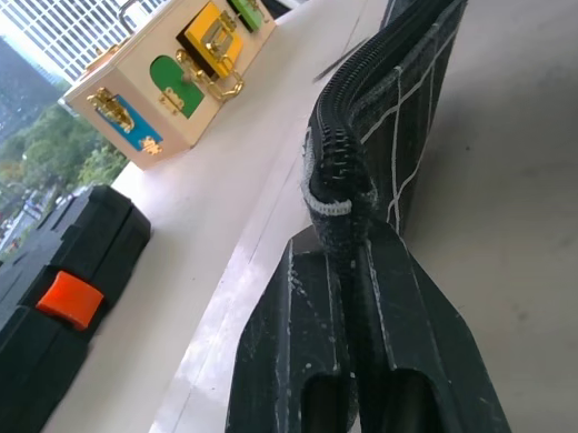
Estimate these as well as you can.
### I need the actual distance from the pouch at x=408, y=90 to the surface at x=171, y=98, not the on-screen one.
38.4cm

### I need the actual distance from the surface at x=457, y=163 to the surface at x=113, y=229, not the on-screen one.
26.4cm

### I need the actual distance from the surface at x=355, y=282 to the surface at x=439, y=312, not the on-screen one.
1.4cm

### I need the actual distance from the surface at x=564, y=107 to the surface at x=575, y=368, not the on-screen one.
12.0cm

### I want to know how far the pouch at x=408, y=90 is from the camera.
11.9cm

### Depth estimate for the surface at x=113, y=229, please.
35.3cm

